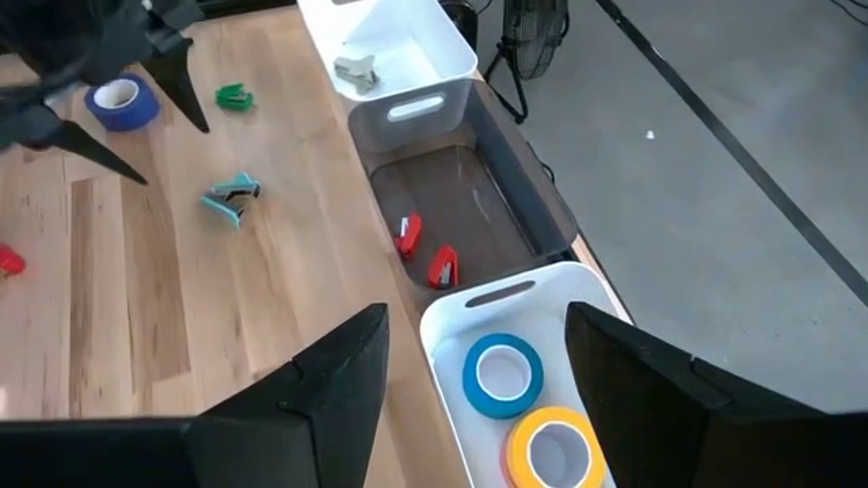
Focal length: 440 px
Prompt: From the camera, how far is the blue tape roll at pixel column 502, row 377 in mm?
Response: 341 mm

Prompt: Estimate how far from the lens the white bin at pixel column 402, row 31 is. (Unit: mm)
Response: 550 mm

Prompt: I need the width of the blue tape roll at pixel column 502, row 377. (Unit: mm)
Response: 61 mm

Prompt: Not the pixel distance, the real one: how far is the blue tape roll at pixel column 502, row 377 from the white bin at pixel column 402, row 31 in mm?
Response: 439 mm

